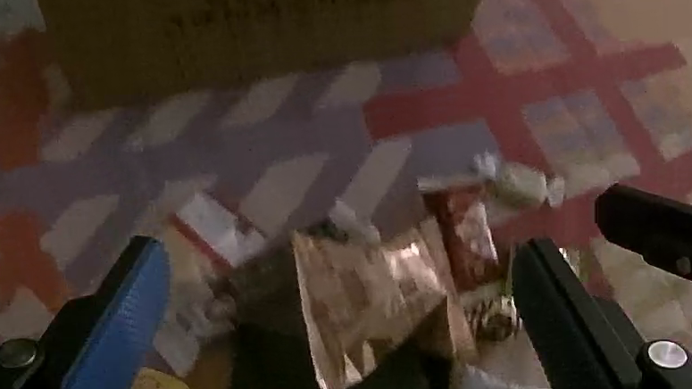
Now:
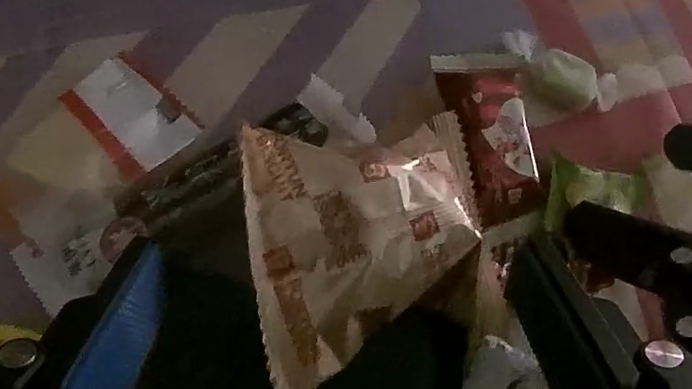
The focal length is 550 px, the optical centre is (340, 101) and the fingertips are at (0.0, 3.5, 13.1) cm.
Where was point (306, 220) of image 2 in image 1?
[334, 286]
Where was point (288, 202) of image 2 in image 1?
[323, 275]
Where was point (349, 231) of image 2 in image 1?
[360, 291]
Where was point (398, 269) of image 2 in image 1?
[392, 313]
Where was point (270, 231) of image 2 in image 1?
[312, 293]
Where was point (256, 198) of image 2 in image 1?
[304, 274]
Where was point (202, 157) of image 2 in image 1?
[268, 256]
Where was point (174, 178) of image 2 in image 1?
[251, 270]
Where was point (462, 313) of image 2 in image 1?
[444, 351]
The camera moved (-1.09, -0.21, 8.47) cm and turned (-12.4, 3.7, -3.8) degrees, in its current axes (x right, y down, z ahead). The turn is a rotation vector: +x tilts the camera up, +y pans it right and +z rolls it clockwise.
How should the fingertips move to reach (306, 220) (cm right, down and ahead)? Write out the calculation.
Match in image 1: (334, 286)
Lens distortion: too large to triangulate
Depth ~ 12.0 cm
Right of the camera = (x - centre x) * depth / focal length = (306 - 340) * 12.0 / 550 = -0.7 cm
Down from the camera = (y - centre y) * depth / focal length = (220 - 101) * 12.0 / 550 = 2.6 cm
From the fingertips = (right, down, depth) - fingertips = (-0.7, 2.6, 12.0) - (0.0, 3.5, 13.1) = (-0.7, -0.9, -1.1) cm
Between the fingers? maybe
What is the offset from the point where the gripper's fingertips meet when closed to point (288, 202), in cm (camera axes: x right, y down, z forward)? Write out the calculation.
Match in image 1: (323, 275)
Lens distortion: too large to triangulate
Depth ~ 12.1 cm
Right of the camera = (x - centre x) * depth / focal length = (288 - 340) * 12.1 / 550 = -1.1 cm
Down from the camera = (y - centre y) * depth / focal length = (202 - 101) * 12.1 / 550 = 2.2 cm
From the fingertips = (right, down, depth) - fingertips = (-1.1, 2.2, 12.1) - (0.0, 3.5, 13.1) = (-1.1, -1.3, -1.0) cm
Between the fingers? maybe
